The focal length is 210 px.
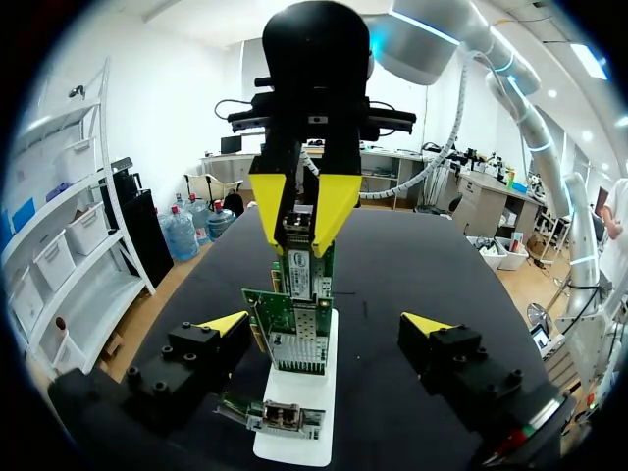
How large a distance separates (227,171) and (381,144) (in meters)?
2.378

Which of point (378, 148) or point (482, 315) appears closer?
point (482, 315)

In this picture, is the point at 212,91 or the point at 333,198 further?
the point at 212,91

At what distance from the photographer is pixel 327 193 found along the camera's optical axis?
11.8 centimetres

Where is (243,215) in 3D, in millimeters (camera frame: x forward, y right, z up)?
(597, -245, 75)

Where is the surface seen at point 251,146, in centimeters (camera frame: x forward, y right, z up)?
(268.0, -105.9, 136.8)

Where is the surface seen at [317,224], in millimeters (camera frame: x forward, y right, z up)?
(115, -4, 9)

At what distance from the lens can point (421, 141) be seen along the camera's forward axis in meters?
2.499

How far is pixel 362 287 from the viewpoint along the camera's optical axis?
1.162 feet

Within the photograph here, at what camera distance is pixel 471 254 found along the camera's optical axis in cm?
43.9

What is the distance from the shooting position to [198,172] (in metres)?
2.226

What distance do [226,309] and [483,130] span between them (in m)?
3.525

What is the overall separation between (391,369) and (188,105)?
2875mm

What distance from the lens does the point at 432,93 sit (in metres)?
2.098

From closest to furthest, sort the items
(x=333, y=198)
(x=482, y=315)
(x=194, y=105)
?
1. (x=333, y=198)
2. (x=482, y=315)
3. (x=194, y=105)

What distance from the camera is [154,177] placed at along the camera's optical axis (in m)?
1.464

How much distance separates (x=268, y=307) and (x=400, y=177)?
9.121 ft

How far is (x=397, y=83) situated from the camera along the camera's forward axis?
7.030ft

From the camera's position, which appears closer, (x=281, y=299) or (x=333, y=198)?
(x=333, y=198)

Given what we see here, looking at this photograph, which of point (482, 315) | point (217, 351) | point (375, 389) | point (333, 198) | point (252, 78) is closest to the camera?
point (217, 351)

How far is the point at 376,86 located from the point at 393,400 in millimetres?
3141

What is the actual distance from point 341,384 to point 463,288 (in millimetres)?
301

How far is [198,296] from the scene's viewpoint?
0.311 meters
